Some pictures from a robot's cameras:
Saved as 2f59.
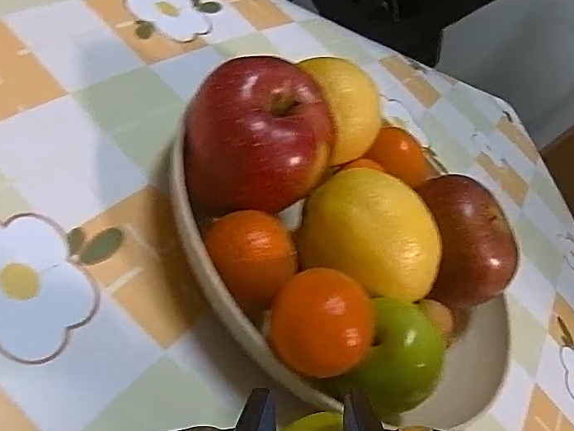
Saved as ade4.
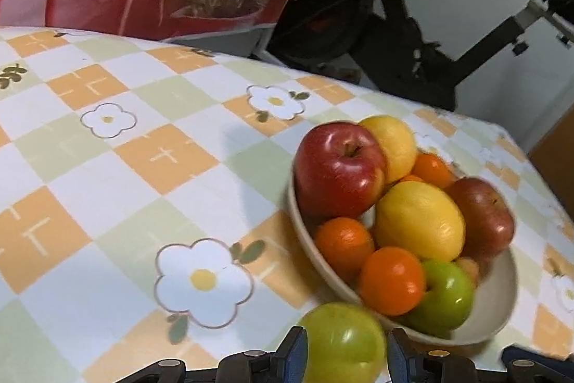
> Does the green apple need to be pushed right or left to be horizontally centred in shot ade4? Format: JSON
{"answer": "left"}
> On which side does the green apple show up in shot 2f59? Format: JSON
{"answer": "right"}
